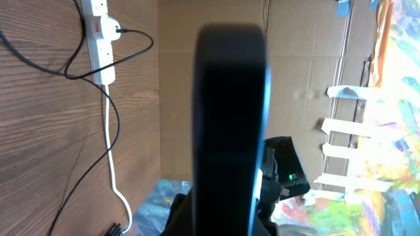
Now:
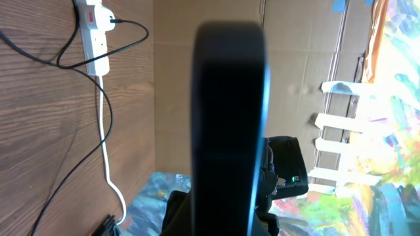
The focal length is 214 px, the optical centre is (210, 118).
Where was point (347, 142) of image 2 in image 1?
[355, 147]
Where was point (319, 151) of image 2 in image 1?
[326, 156]
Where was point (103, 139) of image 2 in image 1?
[109, 147]
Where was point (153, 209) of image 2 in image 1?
[159, 217]
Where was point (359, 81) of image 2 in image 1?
[366, 85]
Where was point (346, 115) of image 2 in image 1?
[354, 120]
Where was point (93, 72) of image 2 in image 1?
[99, 81]
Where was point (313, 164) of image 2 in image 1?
[320, 170]
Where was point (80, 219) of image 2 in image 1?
[86, 227]
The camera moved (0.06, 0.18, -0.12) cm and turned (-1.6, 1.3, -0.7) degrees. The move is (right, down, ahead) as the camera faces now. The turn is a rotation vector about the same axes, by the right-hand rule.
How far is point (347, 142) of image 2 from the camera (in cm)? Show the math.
Same point in image 1: (355, 147)
Lens distortion: small
Corrected for the turn = (355, 147) rotated by (1.6, -1.3, 0.7) degrees = (347, 142)
Disparity in x = 347 - 347 = 0 px, too small to triangulate
Depth by eye ~ 92.2 cm
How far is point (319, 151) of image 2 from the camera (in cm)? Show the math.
Same point in image 1: (326, 156)
Lens distortion: small
Corrected for the turn = (326, 156) rotated by (1.6, -1.3, 0.7) degrees = (319, 151)
Disparity in x = 319 - 319 = 0 px, too small to triangulate
Depth by eye ~ 94.3 cm
